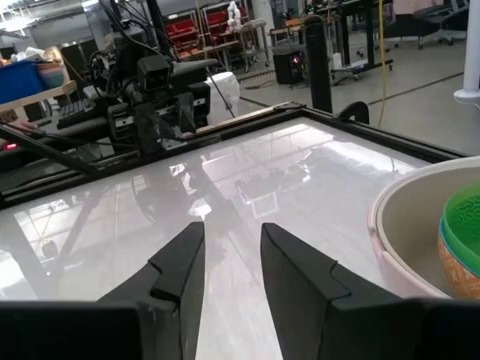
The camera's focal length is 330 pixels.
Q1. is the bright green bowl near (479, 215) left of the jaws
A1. No.

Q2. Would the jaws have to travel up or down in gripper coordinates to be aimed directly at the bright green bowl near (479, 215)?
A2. Down.

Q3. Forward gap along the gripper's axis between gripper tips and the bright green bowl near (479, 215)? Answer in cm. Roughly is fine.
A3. 12 centimetres.

